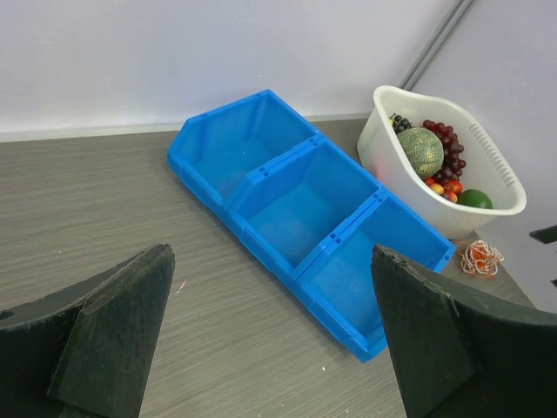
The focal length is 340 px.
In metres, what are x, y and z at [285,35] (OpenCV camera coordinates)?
(0.013, -0.342, 0.662)

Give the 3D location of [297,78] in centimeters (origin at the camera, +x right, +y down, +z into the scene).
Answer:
(4.0, -29.6, 76.5)

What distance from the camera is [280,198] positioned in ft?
2.162

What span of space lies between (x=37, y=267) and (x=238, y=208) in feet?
0.930

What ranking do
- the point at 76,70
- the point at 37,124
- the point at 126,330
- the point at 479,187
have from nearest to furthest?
the point at 126,330 → the point at 76,70 → the point at 37,124 → the point at 479,187

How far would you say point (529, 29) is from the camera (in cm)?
68.3

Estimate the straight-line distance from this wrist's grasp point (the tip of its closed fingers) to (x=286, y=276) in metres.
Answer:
0.371

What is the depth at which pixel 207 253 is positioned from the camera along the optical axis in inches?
21.46

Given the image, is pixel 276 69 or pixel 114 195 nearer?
pixel 114 195

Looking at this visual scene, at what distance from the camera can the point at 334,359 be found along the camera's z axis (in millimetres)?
508

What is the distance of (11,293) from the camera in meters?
0.427

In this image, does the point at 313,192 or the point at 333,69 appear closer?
the point at 313,192

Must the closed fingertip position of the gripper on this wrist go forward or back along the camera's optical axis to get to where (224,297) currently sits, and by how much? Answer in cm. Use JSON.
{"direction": "forward", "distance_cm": 36.2}

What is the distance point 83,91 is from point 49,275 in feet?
1.038

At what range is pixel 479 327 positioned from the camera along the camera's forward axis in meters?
0.071

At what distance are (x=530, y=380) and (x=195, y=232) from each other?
533 millimetres

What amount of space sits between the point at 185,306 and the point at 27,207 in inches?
10.93

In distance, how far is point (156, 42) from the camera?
565mm

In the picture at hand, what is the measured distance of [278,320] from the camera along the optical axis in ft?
1.694

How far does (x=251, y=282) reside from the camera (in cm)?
53.9

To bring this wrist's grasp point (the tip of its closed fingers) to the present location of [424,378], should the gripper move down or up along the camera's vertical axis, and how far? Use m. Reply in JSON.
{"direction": "down", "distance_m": 0.030}

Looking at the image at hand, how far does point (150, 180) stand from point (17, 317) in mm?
554

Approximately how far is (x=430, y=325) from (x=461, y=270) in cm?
70.0

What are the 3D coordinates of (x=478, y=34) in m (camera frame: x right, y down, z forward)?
(0.451, -0.399, 0.765)

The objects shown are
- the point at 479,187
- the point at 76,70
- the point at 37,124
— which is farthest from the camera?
the point at 479,187

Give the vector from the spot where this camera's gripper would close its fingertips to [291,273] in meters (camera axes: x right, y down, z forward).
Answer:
(0.021, 0.074, 0.358)

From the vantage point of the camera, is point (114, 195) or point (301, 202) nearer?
point (114, 195)
